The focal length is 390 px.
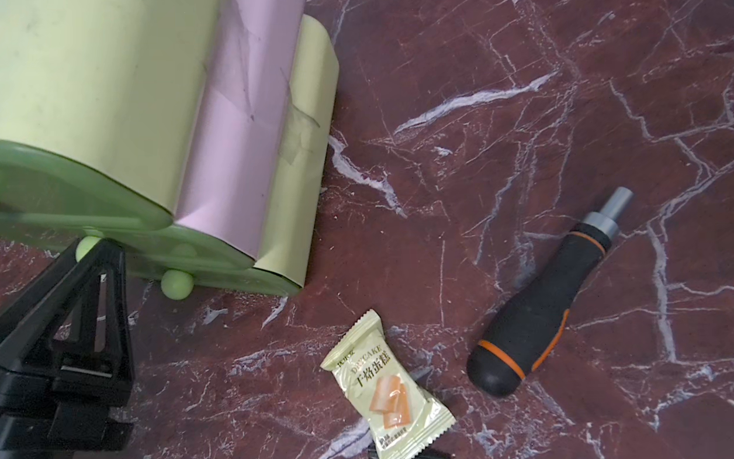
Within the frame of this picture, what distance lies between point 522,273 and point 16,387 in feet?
0.986

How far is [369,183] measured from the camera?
338 mm

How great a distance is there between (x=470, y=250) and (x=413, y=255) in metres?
0.042

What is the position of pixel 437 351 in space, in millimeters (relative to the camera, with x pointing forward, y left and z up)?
(282, -49, -82)

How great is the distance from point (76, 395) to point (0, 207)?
99 mm

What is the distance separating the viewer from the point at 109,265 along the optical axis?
0.221 m

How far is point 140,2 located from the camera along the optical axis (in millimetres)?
149

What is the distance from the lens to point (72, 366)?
19.2 cm

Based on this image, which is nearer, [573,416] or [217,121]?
[217,121]

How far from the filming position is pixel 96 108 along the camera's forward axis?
0.136 meters

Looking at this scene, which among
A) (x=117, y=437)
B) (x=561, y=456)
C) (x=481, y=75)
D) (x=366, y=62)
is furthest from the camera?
(x=366, y=62)

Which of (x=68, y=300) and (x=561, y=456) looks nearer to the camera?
(x=68, y=300)

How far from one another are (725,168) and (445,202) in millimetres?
177

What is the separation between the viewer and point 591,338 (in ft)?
0.866

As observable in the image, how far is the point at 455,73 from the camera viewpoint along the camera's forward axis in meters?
0.353

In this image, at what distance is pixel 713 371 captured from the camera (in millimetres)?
245

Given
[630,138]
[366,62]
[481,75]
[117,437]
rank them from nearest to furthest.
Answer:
[117,437] < [630,138] < [481,75] < [366,62]

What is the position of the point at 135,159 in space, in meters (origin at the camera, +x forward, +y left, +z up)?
(0.148, 0.090, 0.025)

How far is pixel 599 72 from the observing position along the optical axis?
1.061 feet

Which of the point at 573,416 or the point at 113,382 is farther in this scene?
the point at 573,416

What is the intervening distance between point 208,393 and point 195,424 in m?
0.025

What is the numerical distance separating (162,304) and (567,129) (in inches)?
14.37

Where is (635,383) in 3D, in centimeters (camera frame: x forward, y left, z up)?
(25.1, -16.3, -8.9)
